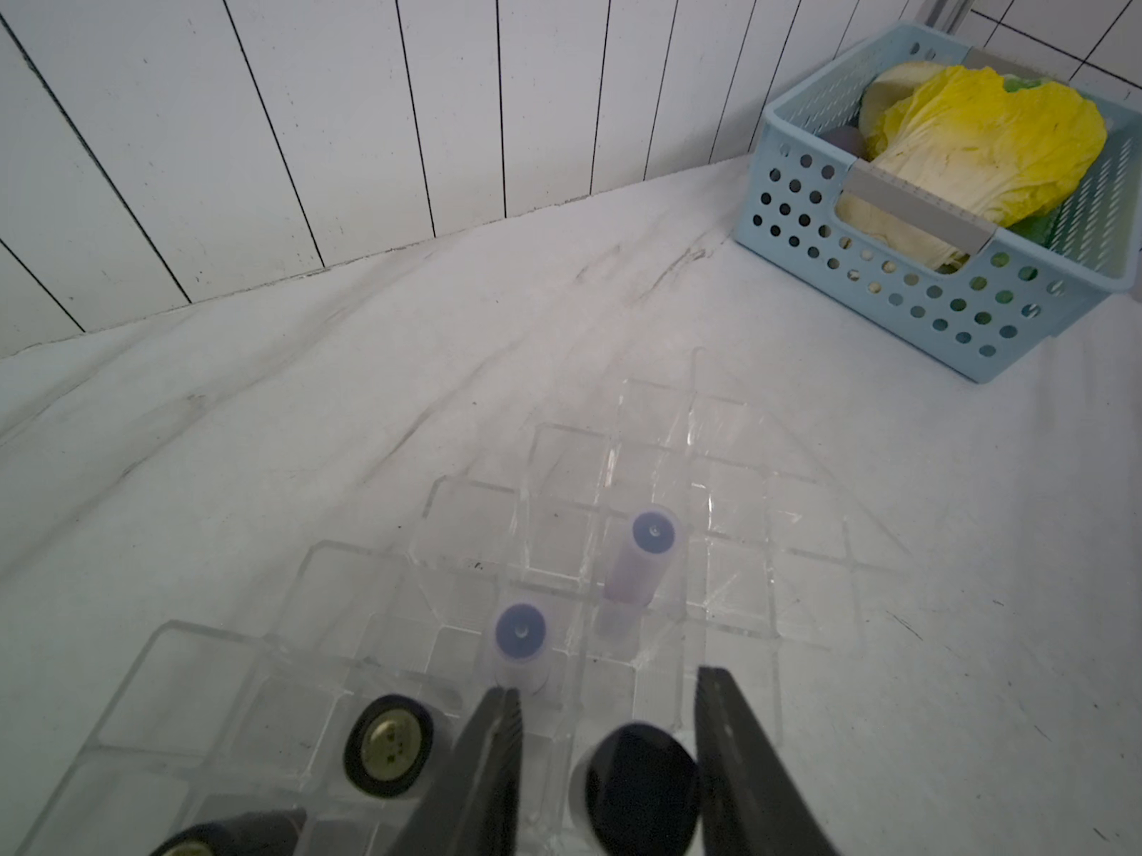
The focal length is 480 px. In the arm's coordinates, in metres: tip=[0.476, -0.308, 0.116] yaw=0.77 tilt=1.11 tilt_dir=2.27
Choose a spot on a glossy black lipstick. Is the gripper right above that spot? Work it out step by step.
Glossy black lipstick: at (639, 790)
Spot straight below the gripper: (546, 750)
Offset right in the picture ≈ 0.007 m
Offset up in the picture ≈ -0.014 m
Picture right, in the arm's axes = (cos(yaw), sin(yaw)) = (cos(0.77), sin(0.77)) = (0.718, 0.696)
Picture up, in the arm's axes = (-sin(yaw), cos(yaw)) = (-0.696, 0.718)
Move = offset right · picture right + offset up · picture up = 0.007 · (0.718, 0.696) + (-0.014) · (-0.696, 0.718) = (0.015, -0.005) m
New position = tip + move = (0.476, -0.308) + (0.015, -0.005) = (0.491, -0.313) m
Length of the move = √(0.015² + (-0.005)²) = 0.016 m
Lined up (within 0.02 m)? 0.016 < 0.02, so yes
